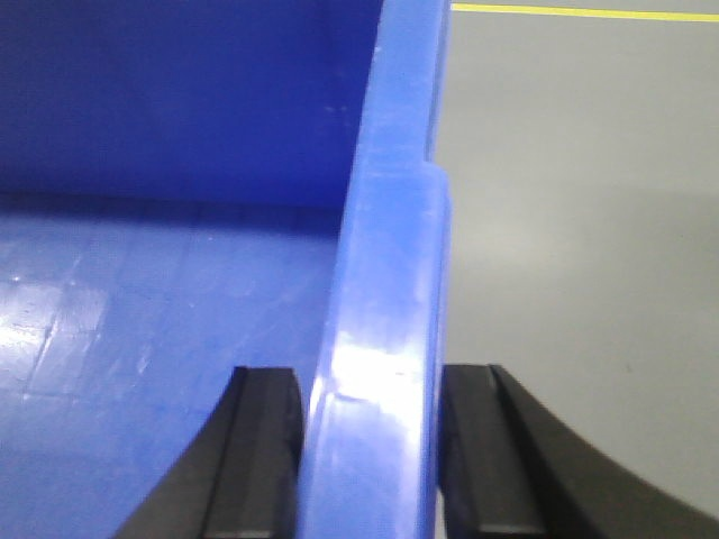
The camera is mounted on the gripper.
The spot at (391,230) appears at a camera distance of 0.116 metres.
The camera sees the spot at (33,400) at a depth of 0.286 metres.
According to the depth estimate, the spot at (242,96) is 0.238 metres from the camera.
